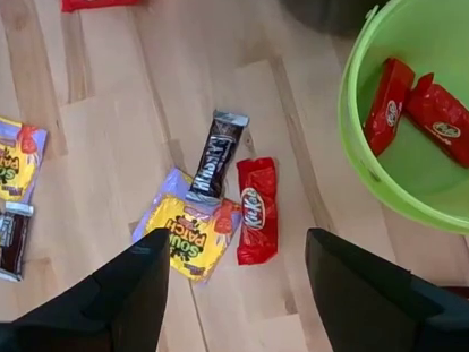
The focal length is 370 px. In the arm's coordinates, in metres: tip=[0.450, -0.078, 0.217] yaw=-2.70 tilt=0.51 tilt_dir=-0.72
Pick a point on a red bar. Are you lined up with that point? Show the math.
Red bar: at (256, 212)
Going straight down, the gripper lands at: (279, 233)
Offset right in the image ≈ -0.018 m
Offset up in the image ≈ 0.017 m
Image right, in the arm's axes = (cos(yaw), sin(yaw)) = (cos(-2.70), sin(-2.70)) = (-0.904, -0.427)
Image up, in the arm's axes = (-sin(yaw), cos(yaw)) = (0.427, -0.904)
Move = offset right × image right + offset up × image up = -0.018 × (-0.904, -0.427) + 0.017 × (0.427, -0.904) = (0.024, -0.008) m
Target = tip + move = (0.450, -0.078) + (0.024, -0.008) = (0.474, -0.086) m
Distance to move = √(0.024² + (-0.008)²) = 0.025 m
Lined up (within 0.02 m)? 0.025 ≥ 0.02, so no
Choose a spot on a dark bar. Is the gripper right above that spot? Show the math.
Dark bar: at (220, 154)
Going straight down, the gripper lands at: (279, 233)
Offset right in the image ≈ -0.050 m
Offset up in the image ≈ 0.068 m
Image right, in the arm's axes = (cos(yaw), sin(yaw)) = (cos(-2.70), sin(-2.70)) = (-0.904, -0.427)
Image up, in the arm's axes = (-sin(yaw), cos(yaw)) = (0.427, -0.904)
Move = offset right × image right + offset up × image up = -0.050 × (-0.904, -0.427) + 0.068 × (0.427, -0.904) = (0.074, -0.040) m
Target = tip + move = (0.450, -0.078) + (0.074, -0.040) = (0.524, -0.118) m
Distance to move = √(0.074² + (-0.040)²) = 0.084 m
Lined up (within 0.02 m)? 0.084 ≥ 0.02, so no
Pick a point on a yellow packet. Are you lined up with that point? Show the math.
Yellow packet: at (189, 243)
Going straight down, the gripper lands at: (279, 233)
Offset right in the image ≈ -0.079 m
Offset up in the image ≈ -0.009 m
Image right, in the arm's axes = (cos(yaw), sin(yaw)) = (cos(-2.70), sin(-2.70)) = (-0.904, -0.427)
Image up, in the arm's axes = (-sin(yaw), cos(yaw)) = (0.427, -0.904)
Move = offset right × image right + offset up × image up = -0.079 × (-0.904, -0.427) + (-0.009) × (0.427, -0.904) = (0.068, 0.042) m
Target = tip + move = (0.450, -0.078) + (0.068, 0.042) = (0.518, -0.036) m
Distance to move = √(0.068² + 0.042²) = 0.080 m
Lined up (within 0.02 m)? 0.080 ≥ 0.02, so no
